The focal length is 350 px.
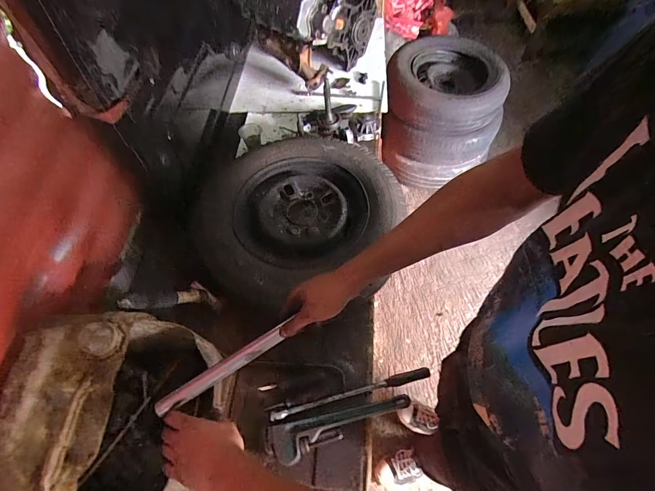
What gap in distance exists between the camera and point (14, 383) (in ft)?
1.64

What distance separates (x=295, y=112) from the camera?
1238 millimetres

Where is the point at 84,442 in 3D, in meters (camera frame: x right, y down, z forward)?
(-0.340, 0.275, 0.495)

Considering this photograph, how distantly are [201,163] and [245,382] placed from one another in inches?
21.68

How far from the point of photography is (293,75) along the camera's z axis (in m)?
1.24

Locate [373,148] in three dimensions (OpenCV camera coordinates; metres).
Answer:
(0.146, -0.311, 1.132)

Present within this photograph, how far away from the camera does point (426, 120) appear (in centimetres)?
149.4

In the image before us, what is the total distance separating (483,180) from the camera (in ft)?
1.56

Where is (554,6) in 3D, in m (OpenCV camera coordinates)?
(1.320, -1.392, 2.061)

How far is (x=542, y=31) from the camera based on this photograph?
2136 mm

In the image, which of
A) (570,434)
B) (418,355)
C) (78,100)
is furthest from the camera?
(418,355)

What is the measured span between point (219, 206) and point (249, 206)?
7.2 cm

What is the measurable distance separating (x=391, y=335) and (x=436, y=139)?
2.827ft

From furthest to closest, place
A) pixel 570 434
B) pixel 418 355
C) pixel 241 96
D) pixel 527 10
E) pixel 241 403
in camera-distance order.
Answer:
pixel 527 10, pixel 418 355, pixel 241 96, pixel 241 403, pixel 570 434

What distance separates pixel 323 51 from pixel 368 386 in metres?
1.05

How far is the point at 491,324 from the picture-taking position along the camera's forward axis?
0.42 meters

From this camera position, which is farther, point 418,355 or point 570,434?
point 418,355

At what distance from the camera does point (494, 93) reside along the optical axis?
144.6 cm

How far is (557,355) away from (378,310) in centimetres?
128.8

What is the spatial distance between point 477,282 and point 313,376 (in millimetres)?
1063

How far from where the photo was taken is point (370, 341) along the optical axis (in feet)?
2.70

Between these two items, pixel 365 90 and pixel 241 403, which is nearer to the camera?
pixel 241 403

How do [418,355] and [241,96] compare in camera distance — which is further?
[418,355]
